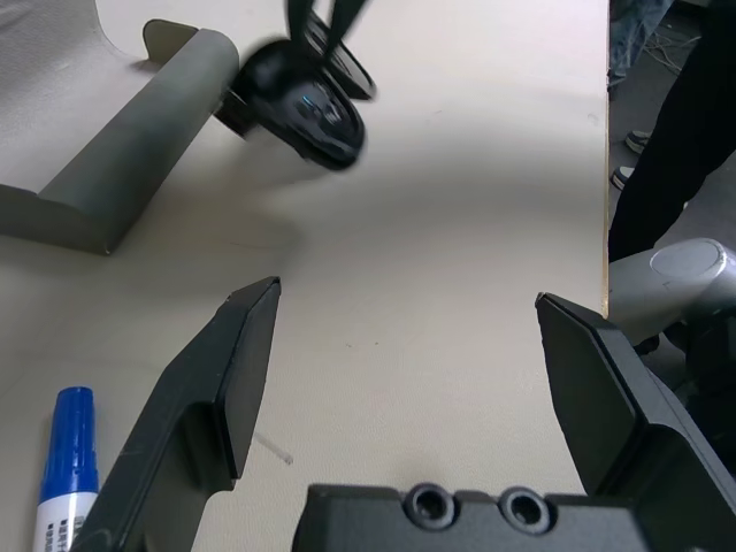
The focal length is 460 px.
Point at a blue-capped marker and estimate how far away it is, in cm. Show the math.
Location: (63, 460)
Opposite edges: (44, 467), (98, 475)
Span in the image = √((98 − 44)² + (475 − 467)²) = 55 px
True span ≈ 1.4 cm
Distance = focal length × true span ÷ span in the image = 460 × 1.4 ÷ 55 = 11.7 cm
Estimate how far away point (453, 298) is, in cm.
20.6
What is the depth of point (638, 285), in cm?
58.3
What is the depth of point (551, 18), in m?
0.452
